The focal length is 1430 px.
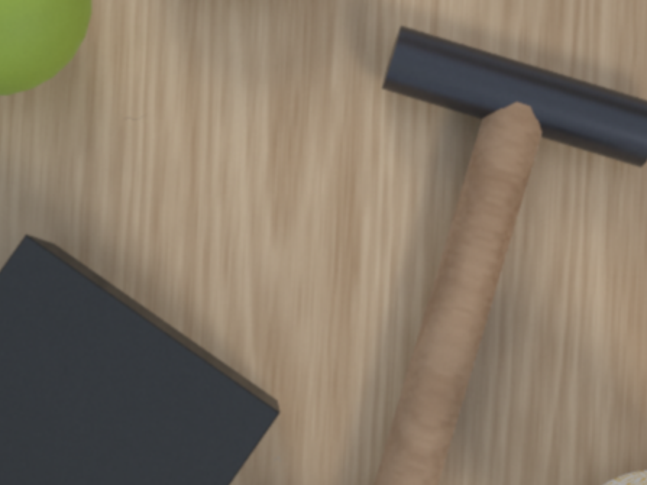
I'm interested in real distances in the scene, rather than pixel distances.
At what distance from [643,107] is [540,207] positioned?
5.8cm

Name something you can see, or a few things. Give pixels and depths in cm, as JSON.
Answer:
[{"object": "box", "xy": [71, 436], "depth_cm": 50.9}, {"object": "hammer", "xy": [468, 275], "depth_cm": 56.7}]

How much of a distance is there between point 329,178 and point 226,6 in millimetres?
83

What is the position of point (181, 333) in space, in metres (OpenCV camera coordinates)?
(-0.058, 0.037, 0.580)

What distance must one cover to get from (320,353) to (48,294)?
5.01 inches

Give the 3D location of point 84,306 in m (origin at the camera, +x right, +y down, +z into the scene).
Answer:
(-0.086, 0.023, 0.512)

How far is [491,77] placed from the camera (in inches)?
22.46

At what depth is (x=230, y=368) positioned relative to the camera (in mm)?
578

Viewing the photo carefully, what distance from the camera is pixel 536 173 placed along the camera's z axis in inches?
23.47

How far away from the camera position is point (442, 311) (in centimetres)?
56.8

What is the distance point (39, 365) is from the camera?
510 millimetres

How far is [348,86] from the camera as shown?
0.594m

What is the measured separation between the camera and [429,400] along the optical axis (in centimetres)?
56.4

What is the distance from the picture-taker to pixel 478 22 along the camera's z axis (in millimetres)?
598
